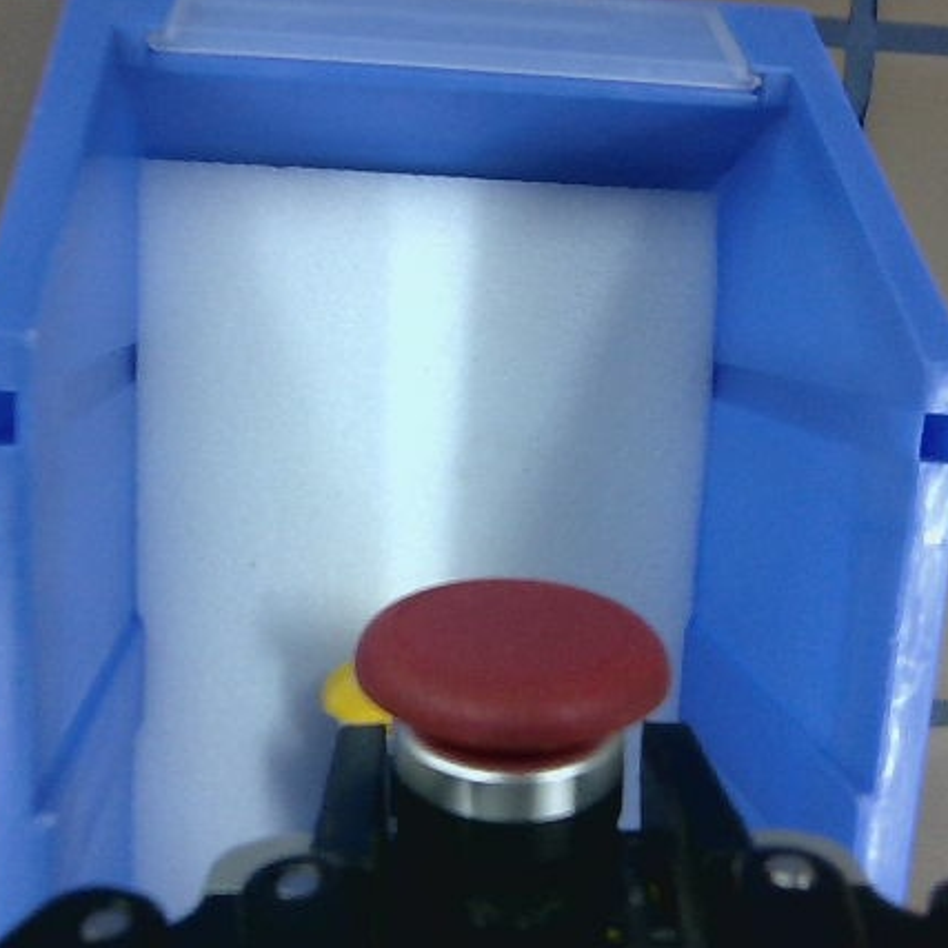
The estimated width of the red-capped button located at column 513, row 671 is 4 centimetres.
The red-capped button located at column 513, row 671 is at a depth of 13 centimetres.
